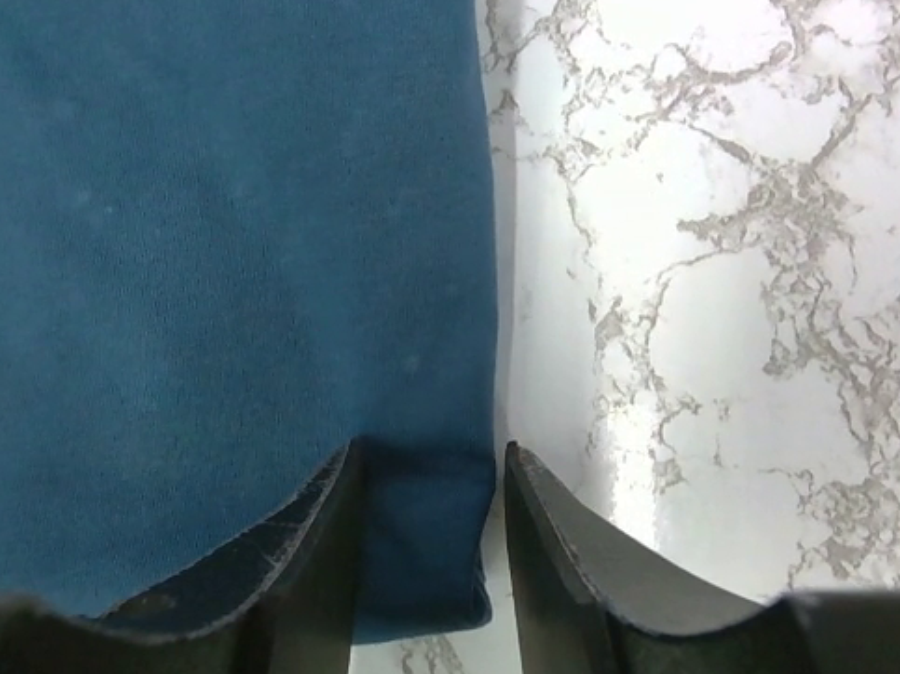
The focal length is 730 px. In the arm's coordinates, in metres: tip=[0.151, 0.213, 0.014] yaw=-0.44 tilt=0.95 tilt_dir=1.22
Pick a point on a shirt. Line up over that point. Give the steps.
Shirt: at (170, 194)
Where the gripper would land: (435, 463)
Gap right in the image: about -0.056 m
Gap up in the image: about 0.058 m
Image right, in the arm's axes = (cos(yaw), sin(yaw)) = (cos(-0.44), sin(-0.44)) = (0.905, -0.426)
Image up, in the arm's axes = (-sin(yaw), cos(yaw)) = (0.426, 0.905)
Move = gap right * image right + gap up * image up = -0.056 * (0.905, -0.426) + 0.058 * (0.426, 0.905) = (-0.026, 0.076) m
Target = tip + move = (0.151, 0.213) + (-0.026, 0.076) = (0.125, 0.289) m
Length of the move = sqrt((-0.026)^2 + 0.076^2) = 0.080 m
Lined up already (within 0.02 m)? 0.080 >= 0.02, so no
